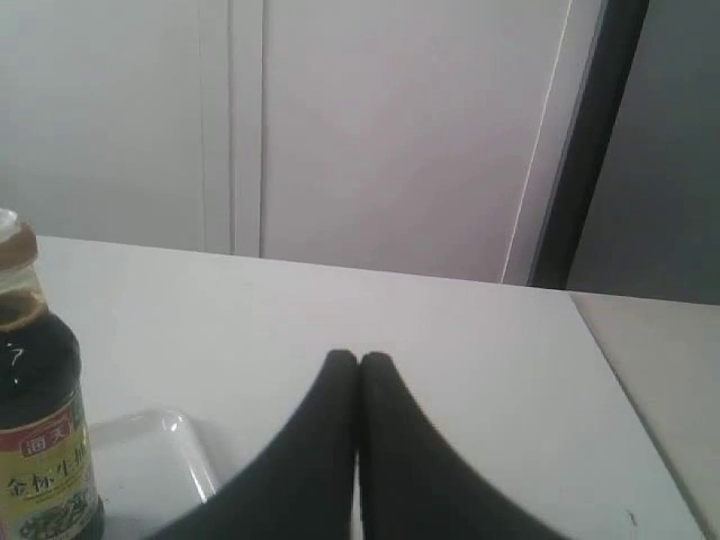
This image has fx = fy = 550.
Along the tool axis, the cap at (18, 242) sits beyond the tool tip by 154 mm.
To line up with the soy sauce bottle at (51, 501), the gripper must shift left.
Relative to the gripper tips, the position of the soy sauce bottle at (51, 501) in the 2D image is lower.
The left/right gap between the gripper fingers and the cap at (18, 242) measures 162 mm to the left.
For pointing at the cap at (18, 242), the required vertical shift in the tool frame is down.
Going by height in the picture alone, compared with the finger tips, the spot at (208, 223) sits higher.
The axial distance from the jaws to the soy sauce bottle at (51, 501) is 144 mm.
